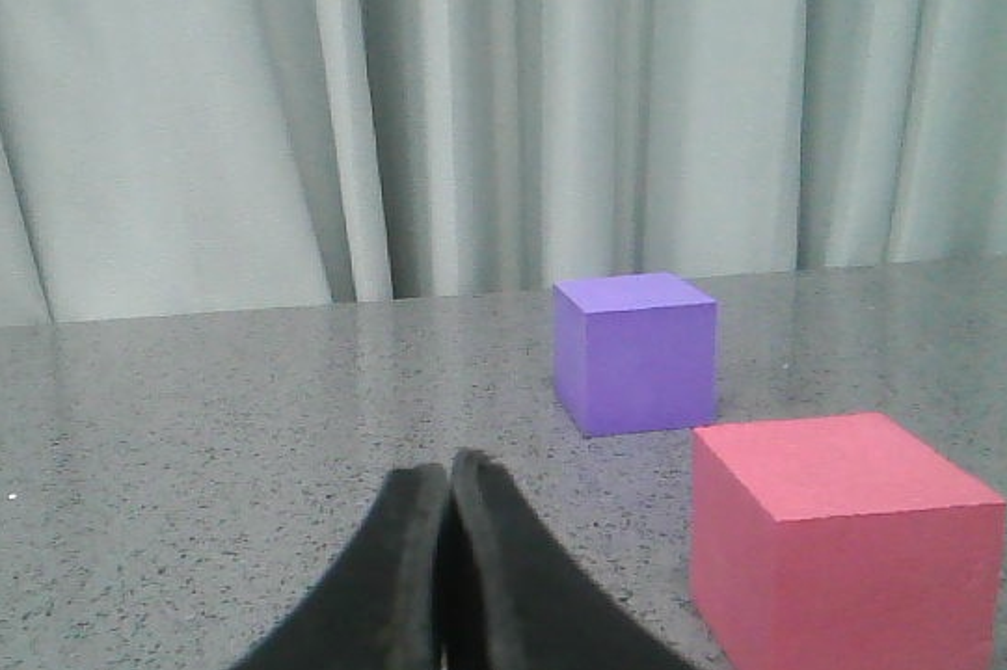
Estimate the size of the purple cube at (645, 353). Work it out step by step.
Real size ≈ 7.8 cm
Opposite edges: (554, 356), (713, 352)
Apparent size = √((713 - 554)² + (356 - 352)²) = 159 px
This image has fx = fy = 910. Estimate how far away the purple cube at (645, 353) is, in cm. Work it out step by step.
Distance from the camera = focal length × real size / apparent size = 910 × 7.8 / 159 = 44.6 cm
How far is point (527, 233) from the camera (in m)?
0.685
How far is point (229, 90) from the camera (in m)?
0.619
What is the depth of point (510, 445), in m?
0.413
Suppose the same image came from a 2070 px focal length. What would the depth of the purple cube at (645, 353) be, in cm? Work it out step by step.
Distance from the camera = focal length × real size / apparent size = 2070 × 7.8 / 159 = 101.5 cm
